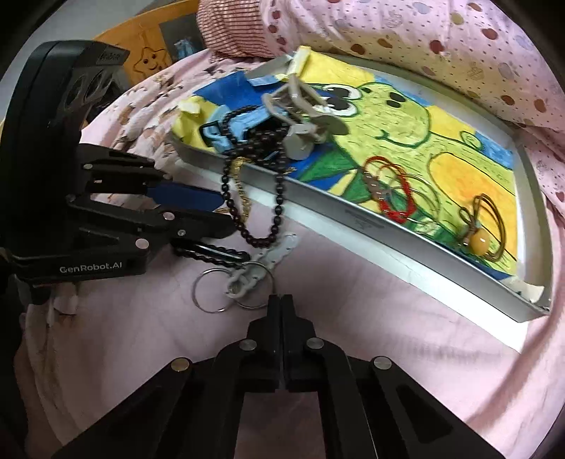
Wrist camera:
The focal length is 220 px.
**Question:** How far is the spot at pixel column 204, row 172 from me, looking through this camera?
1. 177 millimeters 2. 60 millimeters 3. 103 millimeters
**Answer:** 1.

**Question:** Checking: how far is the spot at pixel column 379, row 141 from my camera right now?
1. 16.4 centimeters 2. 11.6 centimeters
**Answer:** 1.

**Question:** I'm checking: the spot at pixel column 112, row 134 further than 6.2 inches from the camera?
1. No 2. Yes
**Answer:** 2.

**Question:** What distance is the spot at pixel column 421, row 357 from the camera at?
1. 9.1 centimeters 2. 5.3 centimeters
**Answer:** 1.

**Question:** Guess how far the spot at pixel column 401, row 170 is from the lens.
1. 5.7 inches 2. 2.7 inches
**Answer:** 1.

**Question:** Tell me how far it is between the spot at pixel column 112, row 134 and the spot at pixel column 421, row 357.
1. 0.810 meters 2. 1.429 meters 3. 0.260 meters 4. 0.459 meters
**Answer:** 4.

